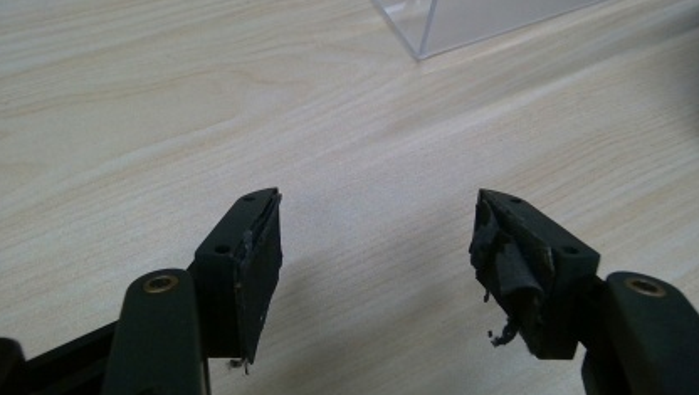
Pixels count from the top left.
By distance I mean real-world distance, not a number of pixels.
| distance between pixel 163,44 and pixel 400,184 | 127 millimetres. |
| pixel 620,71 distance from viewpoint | 164 millimetres. |
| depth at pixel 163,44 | 167 millimetres. |
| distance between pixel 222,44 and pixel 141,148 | 62 millimetres. |
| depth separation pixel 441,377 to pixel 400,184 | 28 millimetres. |
